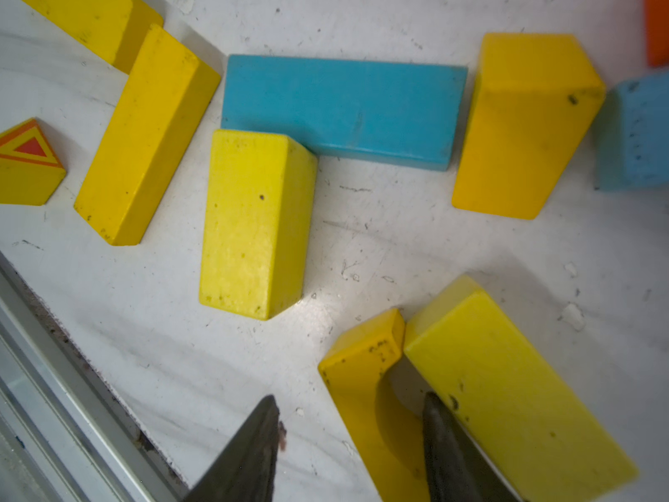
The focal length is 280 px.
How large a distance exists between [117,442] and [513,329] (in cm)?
21.9

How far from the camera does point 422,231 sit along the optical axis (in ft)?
0.356

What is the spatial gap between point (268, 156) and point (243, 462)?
80 mm

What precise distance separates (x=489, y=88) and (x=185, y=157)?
0.130 m

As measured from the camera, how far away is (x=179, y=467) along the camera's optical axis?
0.154 m

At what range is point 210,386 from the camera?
14.4 centimetres

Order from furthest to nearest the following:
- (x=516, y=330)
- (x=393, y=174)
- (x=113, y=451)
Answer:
(x=113, y=451) → (x=393, y=174) → (x=516, y=330)

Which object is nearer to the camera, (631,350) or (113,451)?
(631,350)

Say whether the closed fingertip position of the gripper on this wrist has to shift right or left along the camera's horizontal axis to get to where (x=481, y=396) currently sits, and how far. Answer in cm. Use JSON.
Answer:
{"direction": "right", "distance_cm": 3.7}

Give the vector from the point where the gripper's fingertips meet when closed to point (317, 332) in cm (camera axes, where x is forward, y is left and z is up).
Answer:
(2.9, 1.2, 1.7)

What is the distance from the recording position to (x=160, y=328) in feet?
0.493

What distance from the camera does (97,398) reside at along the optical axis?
179mm

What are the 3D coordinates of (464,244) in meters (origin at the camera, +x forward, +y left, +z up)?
(0.104, -0.049, 0.002)

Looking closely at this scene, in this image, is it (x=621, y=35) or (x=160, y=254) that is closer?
(x=621, y=35)

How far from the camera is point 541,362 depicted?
0.074m

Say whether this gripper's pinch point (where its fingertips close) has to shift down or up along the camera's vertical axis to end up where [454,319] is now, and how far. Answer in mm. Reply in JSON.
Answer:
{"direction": "up", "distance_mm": 32}

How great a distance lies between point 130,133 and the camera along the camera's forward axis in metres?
0.128

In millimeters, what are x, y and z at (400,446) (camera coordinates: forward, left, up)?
(94, -22, -61)

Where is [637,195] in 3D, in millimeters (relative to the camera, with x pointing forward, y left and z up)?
(88, -100, 17)

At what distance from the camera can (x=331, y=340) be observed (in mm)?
123

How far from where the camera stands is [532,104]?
73 millimetres

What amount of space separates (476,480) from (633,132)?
0.316 ft

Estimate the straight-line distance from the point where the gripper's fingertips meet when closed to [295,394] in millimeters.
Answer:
43

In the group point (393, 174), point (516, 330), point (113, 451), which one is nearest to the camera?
point (516, 330)

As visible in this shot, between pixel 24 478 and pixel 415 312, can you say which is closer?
pixel 415 312

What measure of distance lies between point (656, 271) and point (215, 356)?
0.587 ft

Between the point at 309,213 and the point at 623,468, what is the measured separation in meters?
0.118
